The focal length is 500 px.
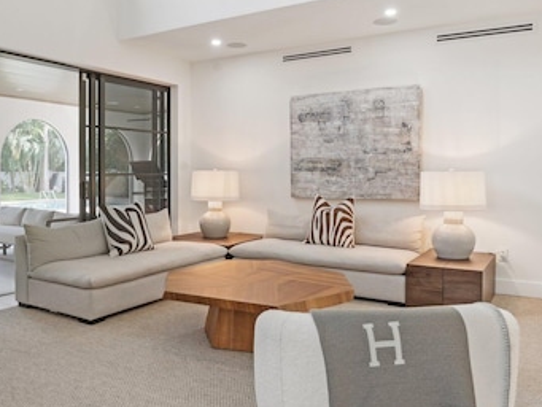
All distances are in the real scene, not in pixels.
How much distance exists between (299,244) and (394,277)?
111 cm

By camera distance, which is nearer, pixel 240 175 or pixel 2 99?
pixel 240 175

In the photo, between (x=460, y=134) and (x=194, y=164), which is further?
(x=194, y=164)

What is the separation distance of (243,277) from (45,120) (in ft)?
25.2

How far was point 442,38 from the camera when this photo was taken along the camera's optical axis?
16.2 ft

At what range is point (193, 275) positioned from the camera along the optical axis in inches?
140

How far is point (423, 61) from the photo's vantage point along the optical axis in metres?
5.04

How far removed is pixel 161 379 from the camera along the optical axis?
287cm

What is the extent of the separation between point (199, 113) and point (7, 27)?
2.61m

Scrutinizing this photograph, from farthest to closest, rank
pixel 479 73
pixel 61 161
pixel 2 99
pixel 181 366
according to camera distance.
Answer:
pixel 61 161, pixel 2 99, pixel 479 73, pixel 181 366

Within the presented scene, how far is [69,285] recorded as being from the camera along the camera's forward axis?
391 centimetres

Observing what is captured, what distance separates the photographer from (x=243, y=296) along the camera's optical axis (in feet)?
10.1

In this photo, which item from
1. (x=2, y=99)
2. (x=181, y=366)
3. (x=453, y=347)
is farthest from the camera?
(x=2, y=99)

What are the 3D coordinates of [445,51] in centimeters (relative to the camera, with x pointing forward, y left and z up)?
(494, -170, 149)

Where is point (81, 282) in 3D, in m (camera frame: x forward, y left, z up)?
(3.82, 1.45, -0.60)

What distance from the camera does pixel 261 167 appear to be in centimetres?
601

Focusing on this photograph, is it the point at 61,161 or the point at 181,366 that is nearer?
the point at 181,366

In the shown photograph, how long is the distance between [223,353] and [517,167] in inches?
126

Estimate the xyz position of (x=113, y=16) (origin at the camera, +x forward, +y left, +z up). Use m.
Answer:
(5.23, 1.69, 2.00)

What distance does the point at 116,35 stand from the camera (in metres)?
5.28

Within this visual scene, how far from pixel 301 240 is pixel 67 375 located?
9.58ft

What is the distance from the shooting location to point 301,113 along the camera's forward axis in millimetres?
5635

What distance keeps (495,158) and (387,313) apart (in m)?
3.50
